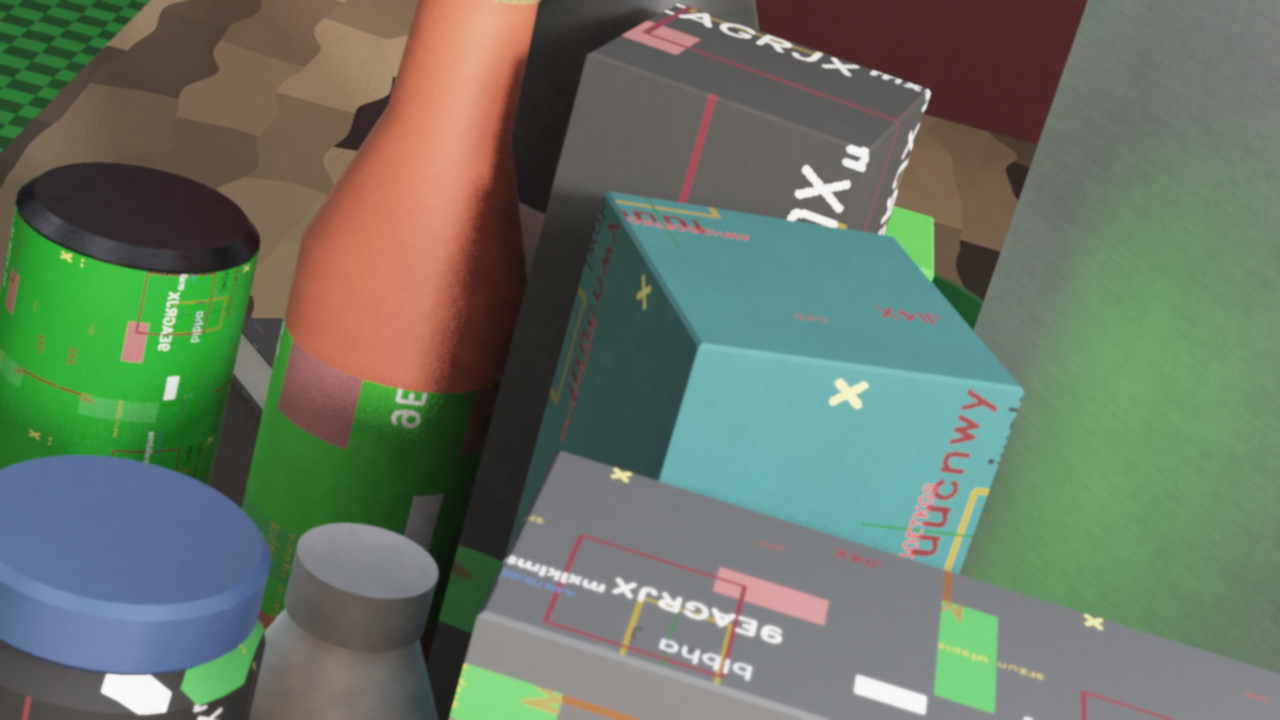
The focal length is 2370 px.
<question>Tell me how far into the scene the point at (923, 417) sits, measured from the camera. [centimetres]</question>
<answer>45.9cm.</answer>
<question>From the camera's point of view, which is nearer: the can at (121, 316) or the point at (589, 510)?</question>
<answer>The point at (589, 510).</answer>
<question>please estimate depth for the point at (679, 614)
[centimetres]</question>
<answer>37.0cm.</answer>
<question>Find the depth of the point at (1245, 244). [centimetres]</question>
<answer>58.8cm.</answer>
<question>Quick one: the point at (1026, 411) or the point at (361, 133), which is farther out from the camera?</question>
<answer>The point at (361, 133).</answer>
